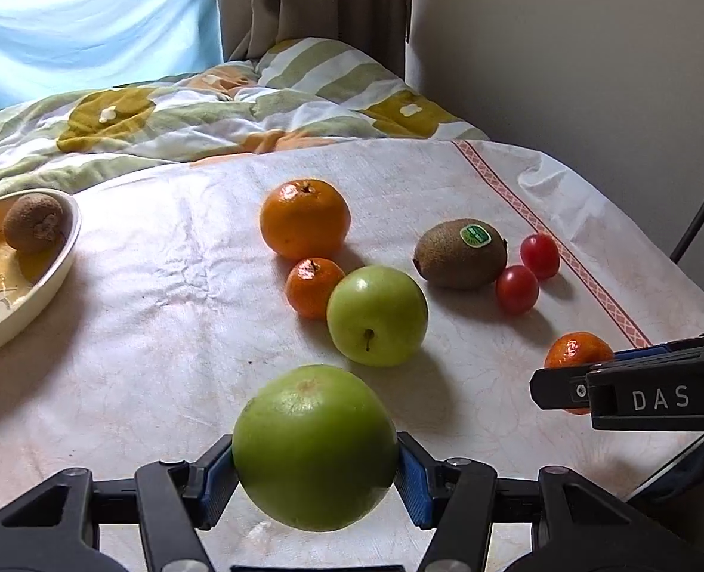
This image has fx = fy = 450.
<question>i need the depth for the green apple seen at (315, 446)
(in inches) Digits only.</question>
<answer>4.3</answer>
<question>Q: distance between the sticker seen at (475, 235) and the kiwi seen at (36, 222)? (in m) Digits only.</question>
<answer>0.319</answer>
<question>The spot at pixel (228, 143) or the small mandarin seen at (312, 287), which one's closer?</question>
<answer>small mandarin seen at (312, 287)</answer>
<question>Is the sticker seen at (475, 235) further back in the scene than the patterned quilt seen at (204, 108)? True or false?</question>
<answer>false</answer>
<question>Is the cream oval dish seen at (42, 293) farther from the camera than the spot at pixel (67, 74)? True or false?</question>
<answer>false</answer>
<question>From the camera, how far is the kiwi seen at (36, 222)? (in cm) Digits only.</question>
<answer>27.5</answer>
